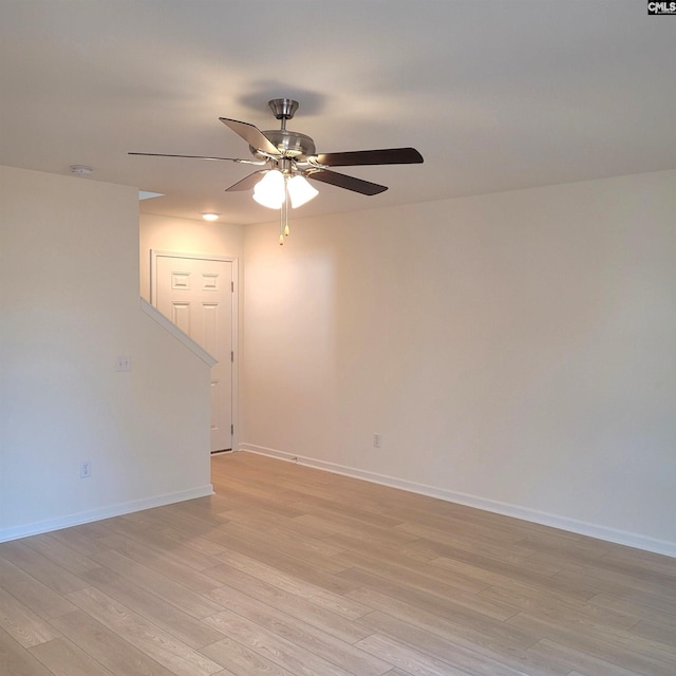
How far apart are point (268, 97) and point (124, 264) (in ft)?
7.67

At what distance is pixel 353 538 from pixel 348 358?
1929 millimetres

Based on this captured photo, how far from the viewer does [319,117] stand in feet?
9.60

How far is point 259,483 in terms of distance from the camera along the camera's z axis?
5.42 m

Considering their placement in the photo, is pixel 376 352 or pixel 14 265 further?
pixel 376 352

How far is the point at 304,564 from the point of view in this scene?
368 cm

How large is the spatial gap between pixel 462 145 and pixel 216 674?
2.74 m

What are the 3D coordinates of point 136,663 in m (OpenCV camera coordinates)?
(-0.83, 1.34, 2.63)

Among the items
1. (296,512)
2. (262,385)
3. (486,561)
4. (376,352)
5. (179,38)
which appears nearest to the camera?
(179,38)

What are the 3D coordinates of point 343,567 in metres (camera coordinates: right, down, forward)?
(0.03, 1.31, 3.65)

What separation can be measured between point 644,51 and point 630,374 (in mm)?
2364

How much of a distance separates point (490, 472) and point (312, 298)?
2.32 meters

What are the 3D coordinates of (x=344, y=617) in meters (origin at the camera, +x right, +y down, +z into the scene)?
(0.03, 1.33, 3.05)

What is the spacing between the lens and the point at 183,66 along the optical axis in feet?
7.69

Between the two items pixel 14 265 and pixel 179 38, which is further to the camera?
pixel 14 265

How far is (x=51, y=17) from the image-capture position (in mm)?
1971

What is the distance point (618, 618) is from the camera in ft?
10.1

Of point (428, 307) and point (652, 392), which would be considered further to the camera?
point (428, 307)

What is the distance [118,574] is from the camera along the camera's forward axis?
352cm

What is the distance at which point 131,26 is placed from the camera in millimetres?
2035

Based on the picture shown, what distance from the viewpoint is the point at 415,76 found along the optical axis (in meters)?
2.42

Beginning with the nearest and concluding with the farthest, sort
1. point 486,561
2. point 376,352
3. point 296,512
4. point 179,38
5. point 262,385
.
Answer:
point 179,38
point 486,561
point 296,512
point 376,352
point 262,385

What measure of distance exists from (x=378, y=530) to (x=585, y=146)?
268 cm
